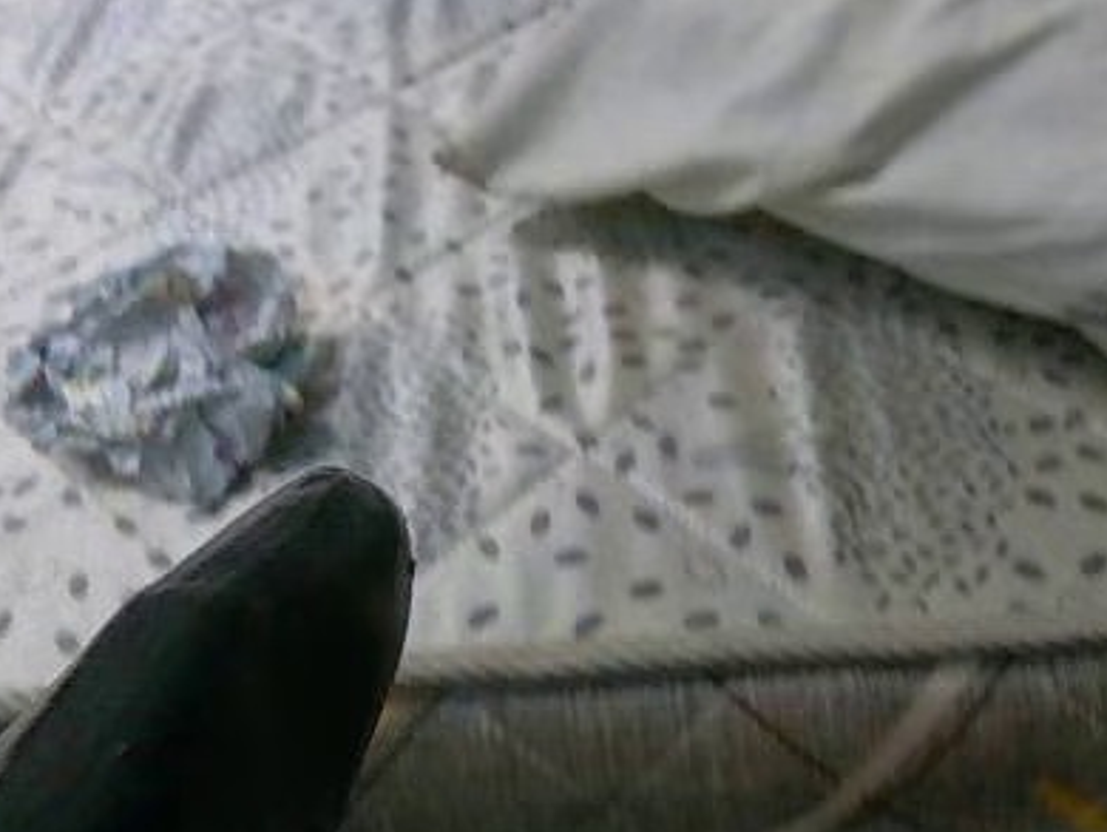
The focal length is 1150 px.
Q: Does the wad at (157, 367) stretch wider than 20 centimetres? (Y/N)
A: N
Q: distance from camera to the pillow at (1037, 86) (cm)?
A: In camera coordinates, the pillow at (1037, 86) has a depth of 29.4 centimetres.
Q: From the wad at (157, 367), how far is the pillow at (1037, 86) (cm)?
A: distance from the wad at (157, 367) to the pillow at (1037, 86) is roughly 24.7 centimetres
